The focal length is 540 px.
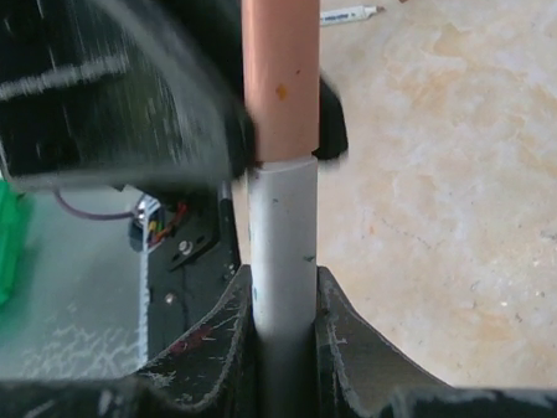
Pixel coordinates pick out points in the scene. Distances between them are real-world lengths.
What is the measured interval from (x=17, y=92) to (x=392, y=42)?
381mm

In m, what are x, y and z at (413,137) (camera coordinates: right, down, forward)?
(0.101, -0.054, 0.395)

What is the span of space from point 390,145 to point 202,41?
0.32 meters

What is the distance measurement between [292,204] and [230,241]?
401 millimetres

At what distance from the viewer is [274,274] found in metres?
0.10

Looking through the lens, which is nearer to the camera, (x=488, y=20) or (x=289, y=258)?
(x=289, y=258)

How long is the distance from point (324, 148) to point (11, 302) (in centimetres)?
79.2

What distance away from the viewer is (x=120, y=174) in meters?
0.12

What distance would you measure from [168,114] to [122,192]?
24.20 inches

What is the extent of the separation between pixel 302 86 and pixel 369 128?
0.35 meters

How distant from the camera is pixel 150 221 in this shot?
1.953ft

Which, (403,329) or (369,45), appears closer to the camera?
(403,329)

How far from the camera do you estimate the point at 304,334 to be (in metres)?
0.10

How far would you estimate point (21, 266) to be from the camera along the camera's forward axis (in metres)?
0.81

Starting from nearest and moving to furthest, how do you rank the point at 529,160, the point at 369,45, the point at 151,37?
the point at 151,37 < the point at 529,160 < the point at 369,45

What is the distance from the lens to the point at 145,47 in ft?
0.32

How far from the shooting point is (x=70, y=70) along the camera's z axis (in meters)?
0.13

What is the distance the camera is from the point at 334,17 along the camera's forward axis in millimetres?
528

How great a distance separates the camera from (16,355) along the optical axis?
68.9 cm

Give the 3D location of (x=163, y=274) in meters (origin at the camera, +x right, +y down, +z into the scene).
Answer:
(-0.113, 0.065, 0.535)

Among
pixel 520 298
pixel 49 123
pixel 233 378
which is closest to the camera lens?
pixel 233 378

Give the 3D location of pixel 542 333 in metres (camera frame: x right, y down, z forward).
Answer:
(0.139, 0.065, 0.273)

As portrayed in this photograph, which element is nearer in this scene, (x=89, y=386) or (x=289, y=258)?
(x=89, y=386)
